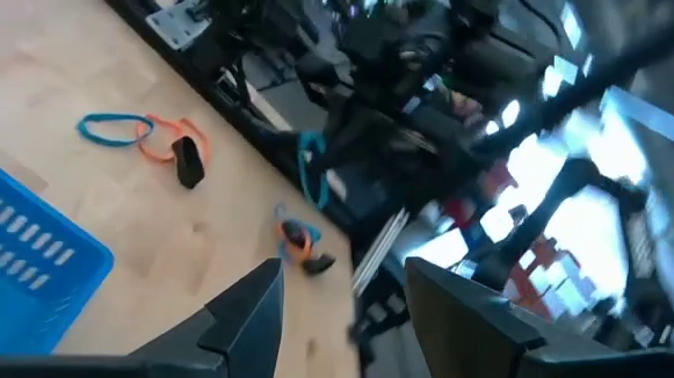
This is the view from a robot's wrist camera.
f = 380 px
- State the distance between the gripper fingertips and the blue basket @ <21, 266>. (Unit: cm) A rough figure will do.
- 20 centimeters
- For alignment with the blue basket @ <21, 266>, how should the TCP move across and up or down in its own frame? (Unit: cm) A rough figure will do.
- 17 centimeters left; 4 centimeters down
